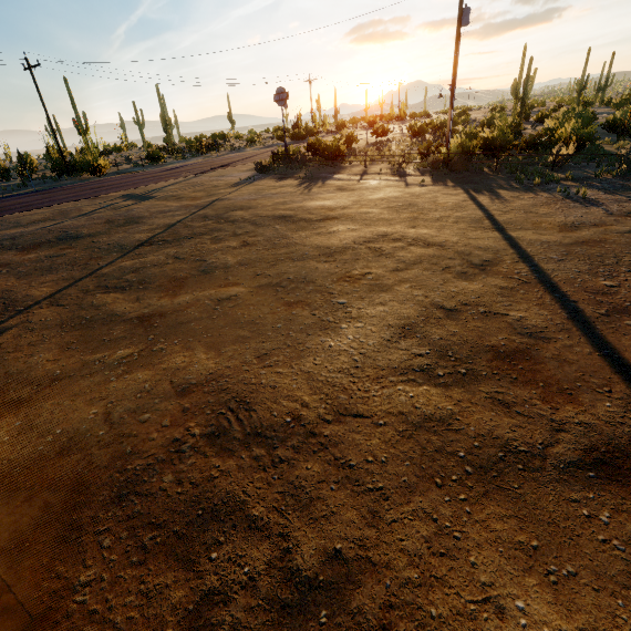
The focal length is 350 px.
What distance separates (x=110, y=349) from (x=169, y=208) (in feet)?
35.5

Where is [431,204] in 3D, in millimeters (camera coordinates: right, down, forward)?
(4174, -4028, 12951)

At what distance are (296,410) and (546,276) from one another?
594 cm

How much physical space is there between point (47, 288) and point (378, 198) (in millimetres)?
11472

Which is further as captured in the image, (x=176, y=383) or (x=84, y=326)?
(x=84, y=326)

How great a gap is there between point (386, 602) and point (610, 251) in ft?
29.5

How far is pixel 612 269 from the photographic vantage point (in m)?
7.26

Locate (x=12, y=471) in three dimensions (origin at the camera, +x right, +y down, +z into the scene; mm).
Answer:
(-3394, 1741, 3889)

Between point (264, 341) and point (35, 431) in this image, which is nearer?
point (35, 431)

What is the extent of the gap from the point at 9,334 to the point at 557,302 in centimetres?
1002

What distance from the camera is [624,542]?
280 centimetres

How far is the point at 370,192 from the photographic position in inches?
617

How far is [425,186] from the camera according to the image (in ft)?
52.3

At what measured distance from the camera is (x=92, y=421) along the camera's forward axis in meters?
4.43

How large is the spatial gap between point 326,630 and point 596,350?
16.2 ft

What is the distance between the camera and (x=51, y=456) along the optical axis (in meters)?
4.02

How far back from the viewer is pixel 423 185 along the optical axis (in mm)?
16269

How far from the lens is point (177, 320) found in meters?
6.68

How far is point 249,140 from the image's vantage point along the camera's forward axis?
4907 centimetres

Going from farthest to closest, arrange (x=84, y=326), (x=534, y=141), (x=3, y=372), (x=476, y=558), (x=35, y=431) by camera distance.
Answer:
(x=534, y=141) > (x=84, y=326) > (x=3, y=372) > (x=35, y=431) > (x=476, y=558)

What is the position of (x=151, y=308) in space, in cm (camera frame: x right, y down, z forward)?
(-338, -15, 722)

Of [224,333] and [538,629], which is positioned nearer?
[538,629]

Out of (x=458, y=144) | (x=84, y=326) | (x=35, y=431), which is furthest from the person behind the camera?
(x=458, y=144)
